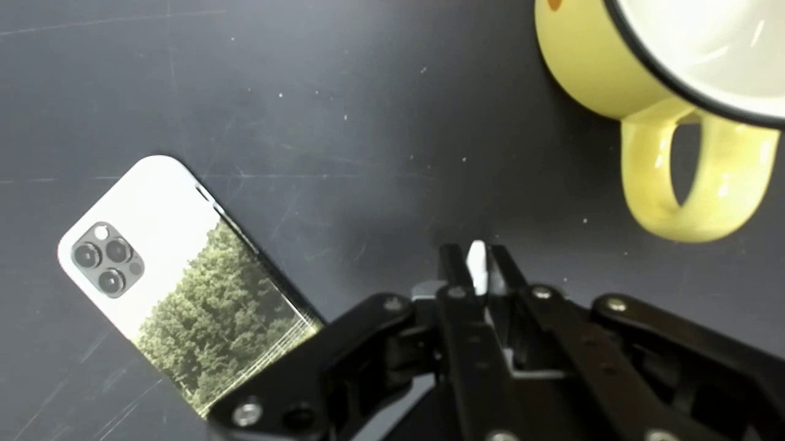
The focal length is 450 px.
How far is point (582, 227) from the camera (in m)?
0.192
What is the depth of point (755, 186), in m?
0.109
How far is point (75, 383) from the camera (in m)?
0.227
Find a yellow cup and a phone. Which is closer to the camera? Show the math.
Yellow cup: pixel (669, 63), depth ≈ 9.6 cm
Phone: pixel (159, 258), depth ≈ 20.3 cm
Depths: 9.6 < 20.3
Closer: yellow cup
